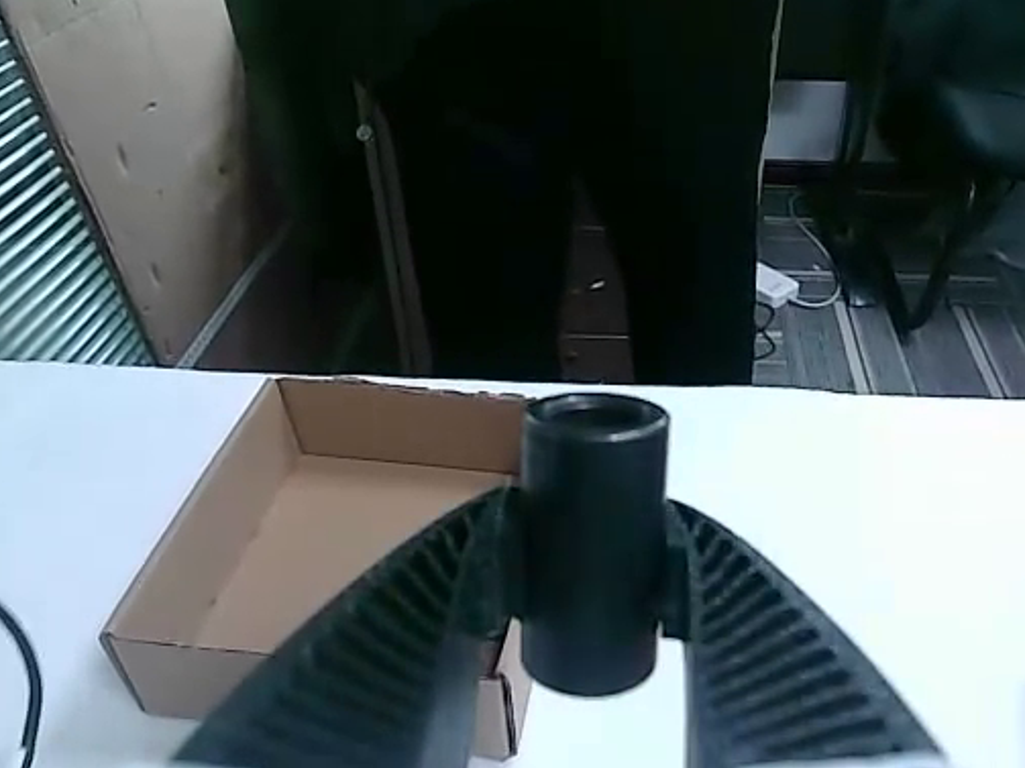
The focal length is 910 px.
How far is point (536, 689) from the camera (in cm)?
36.7
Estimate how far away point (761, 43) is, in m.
0.824
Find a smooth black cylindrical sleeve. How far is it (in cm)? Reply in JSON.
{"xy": [585, 618], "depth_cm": 12.4}
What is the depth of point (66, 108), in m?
0.993
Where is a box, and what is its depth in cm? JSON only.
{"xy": [331, 471], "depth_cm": 45.8}
